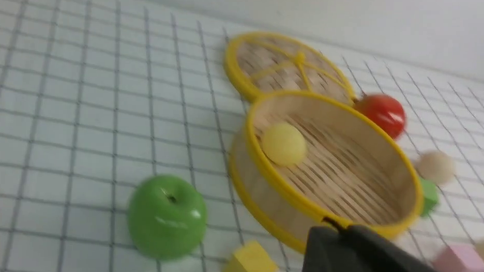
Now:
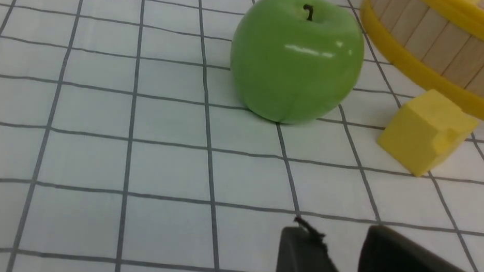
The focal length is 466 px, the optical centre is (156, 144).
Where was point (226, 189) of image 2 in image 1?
out of view
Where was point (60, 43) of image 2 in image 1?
[13, 195]
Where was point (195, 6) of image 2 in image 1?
[111, 154]
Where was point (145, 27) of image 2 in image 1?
[73, 176]
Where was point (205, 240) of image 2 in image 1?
out of view
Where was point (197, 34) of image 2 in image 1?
[110, 180]
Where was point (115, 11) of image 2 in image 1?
[54, 162]
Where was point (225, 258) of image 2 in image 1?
out of view
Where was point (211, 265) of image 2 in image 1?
out of view
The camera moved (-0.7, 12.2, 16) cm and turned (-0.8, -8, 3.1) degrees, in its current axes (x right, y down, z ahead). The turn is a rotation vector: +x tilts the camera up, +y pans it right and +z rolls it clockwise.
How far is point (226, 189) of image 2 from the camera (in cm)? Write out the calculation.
Same point in image 1: out of view, so can't triangulate
Estimated depth ~ 26.6 cm
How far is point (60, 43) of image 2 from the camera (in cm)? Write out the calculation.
Same point in image 1: (13, 195)
Lens distortion: small
Without the rotation = (13, 195) rotated by (0.8, 8, -3.1) degrees = (84, 193)
Parallax in y = 193 - 43 = 150 px
Pixels from centre = 193 - 144 = 49 px
Depth = (focal length * move down - pixels from centre * move ahead) / parallax = (466 * 12.2 - 49 * 16) / 150 = (5685.2 - 784) / 150 = 4901.2 / 150 = 32.7 cm
